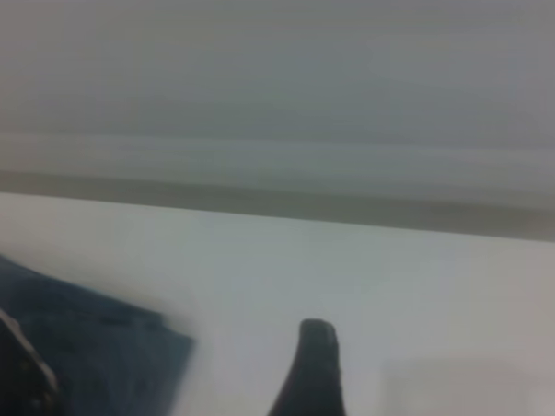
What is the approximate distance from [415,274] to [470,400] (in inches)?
4.98

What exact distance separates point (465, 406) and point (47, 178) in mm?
552

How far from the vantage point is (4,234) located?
63.5cm

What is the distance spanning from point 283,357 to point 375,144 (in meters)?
0.241

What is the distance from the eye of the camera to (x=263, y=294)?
580 millimetres

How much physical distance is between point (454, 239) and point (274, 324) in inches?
8.07

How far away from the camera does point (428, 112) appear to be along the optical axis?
0.543 metres

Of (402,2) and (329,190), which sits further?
(329,190)

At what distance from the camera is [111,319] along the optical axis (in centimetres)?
58.3

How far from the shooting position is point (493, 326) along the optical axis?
21.58 inches

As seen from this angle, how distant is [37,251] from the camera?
2.042ft

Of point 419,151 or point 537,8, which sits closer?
point 537,8

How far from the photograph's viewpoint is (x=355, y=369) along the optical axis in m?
0.544

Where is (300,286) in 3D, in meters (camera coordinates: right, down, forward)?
(0.024, 0.082, 0.580)

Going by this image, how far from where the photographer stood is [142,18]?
0.468m

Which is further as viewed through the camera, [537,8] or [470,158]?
[470,158]

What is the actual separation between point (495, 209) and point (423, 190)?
82mm

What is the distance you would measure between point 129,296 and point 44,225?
136mm

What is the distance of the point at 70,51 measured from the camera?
1.705ft

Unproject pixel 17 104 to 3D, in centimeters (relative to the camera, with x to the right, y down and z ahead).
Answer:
(-28.5, -11.3, 61.3)

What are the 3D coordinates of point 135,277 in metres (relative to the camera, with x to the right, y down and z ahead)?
(-0.152, 0.075, 0.600)
